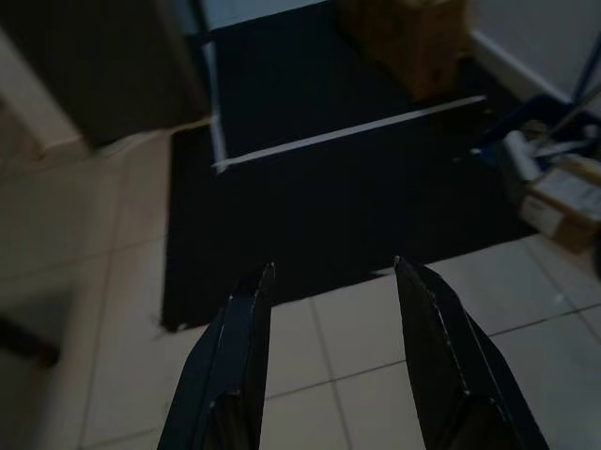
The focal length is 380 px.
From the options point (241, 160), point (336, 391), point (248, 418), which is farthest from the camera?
point (241, 160)

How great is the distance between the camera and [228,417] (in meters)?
0.068

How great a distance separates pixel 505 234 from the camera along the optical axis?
0.920 meters

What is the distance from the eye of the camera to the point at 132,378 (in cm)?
83.2

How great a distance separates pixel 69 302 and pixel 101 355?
19.6cm

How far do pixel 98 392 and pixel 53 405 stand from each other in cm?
9.6

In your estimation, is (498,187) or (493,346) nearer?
(493,346)

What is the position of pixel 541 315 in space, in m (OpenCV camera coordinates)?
(0.482, 0.194, 0.794)

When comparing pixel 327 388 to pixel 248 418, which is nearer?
pixel 248 418

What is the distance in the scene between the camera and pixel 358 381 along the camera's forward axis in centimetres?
76.1

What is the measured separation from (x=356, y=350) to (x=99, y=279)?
0.685 meters

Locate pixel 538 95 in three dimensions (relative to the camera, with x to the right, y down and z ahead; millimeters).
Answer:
(644, -350, 1078)

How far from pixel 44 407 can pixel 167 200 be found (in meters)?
0.592

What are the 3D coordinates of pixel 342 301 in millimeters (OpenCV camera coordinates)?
(81, 181, 872)

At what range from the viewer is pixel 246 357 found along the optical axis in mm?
72

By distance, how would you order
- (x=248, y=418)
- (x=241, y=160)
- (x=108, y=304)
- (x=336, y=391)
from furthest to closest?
(x=241, y=160), (x=108, y=304), (x=336, y=391), (x=248, y=418)

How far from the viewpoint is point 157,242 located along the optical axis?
3.474 feet

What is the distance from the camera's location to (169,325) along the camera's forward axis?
891 millimetres

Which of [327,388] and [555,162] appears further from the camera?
[555,162]

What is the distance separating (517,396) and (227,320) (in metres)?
0.055

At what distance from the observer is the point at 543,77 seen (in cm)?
112.8

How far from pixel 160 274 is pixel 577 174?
1.011 meters

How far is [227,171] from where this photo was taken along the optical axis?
1.209m
